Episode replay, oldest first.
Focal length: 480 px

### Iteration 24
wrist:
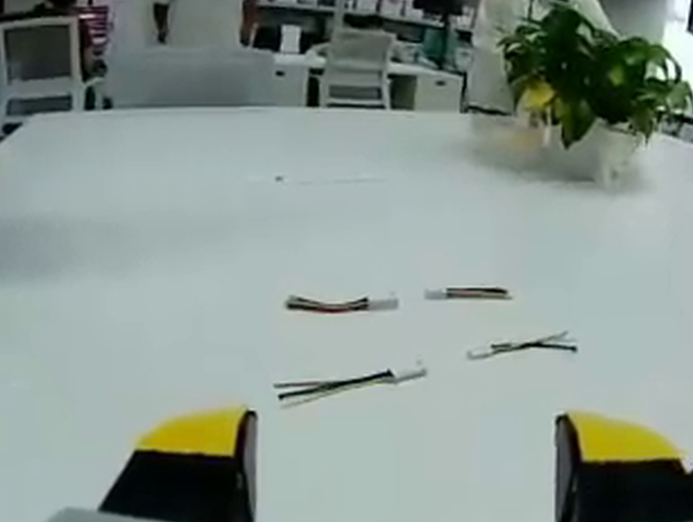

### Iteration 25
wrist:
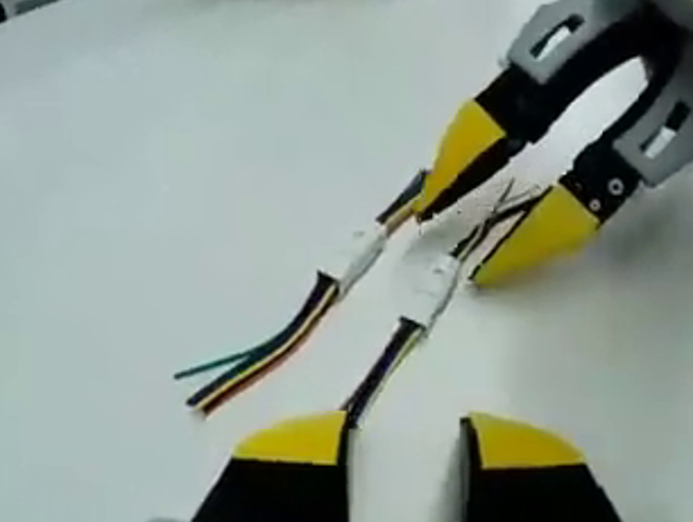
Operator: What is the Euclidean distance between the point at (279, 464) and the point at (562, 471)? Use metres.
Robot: 0.056
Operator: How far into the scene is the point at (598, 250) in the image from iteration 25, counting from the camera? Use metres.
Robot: 0.189
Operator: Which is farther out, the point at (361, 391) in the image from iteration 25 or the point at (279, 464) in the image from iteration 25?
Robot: point at (361, 391) in the image from iteration 25
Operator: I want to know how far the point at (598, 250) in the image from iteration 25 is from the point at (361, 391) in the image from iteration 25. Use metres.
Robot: 0.122
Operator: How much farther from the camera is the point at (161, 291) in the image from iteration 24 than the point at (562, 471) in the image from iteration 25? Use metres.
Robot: 0.307
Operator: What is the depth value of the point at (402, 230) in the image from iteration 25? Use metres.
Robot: 0.205
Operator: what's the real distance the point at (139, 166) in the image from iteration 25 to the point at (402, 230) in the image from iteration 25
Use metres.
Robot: 0.155
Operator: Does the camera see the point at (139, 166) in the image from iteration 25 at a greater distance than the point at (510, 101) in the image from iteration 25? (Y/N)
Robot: Y
